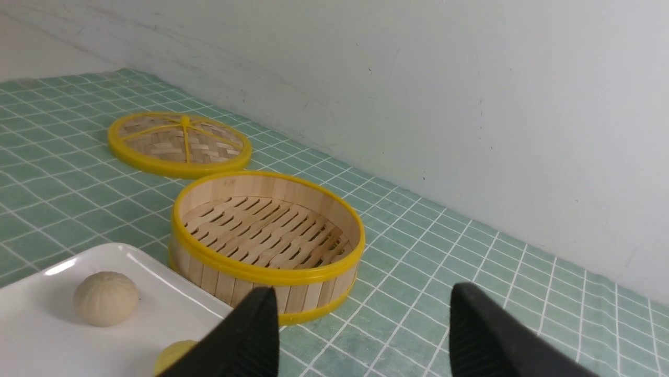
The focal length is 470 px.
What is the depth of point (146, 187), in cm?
67.3
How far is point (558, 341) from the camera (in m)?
0.589
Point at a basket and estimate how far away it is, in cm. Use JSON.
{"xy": [266, 272], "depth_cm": 46.5}
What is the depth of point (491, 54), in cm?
73.5
